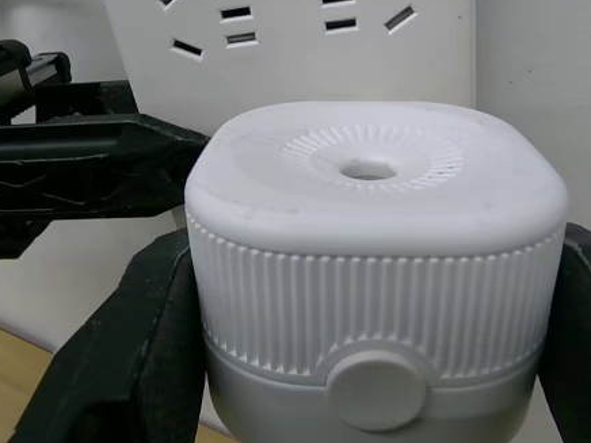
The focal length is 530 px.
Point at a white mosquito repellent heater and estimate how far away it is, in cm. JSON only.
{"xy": [372, 247], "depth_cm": 6.4}
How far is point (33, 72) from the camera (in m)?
0.170
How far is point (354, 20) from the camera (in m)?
0.117
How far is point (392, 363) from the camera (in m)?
0.067
